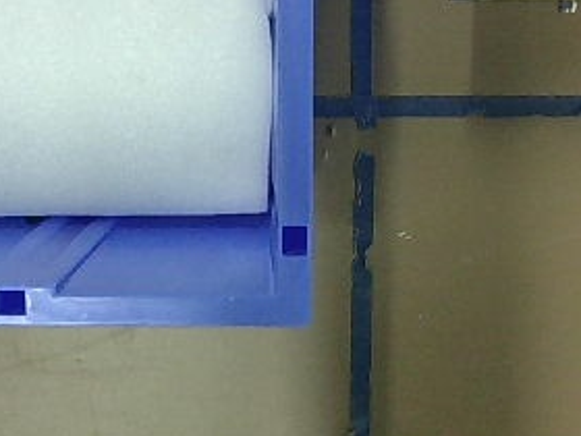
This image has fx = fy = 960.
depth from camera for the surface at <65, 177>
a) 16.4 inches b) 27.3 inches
a)

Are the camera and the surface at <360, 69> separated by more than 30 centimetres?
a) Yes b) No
a)

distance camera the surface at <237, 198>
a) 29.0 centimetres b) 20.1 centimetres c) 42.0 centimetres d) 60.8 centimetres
c)

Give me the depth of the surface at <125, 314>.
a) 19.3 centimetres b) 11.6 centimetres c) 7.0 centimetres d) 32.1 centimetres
d)

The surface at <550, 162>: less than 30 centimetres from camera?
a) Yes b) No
b)

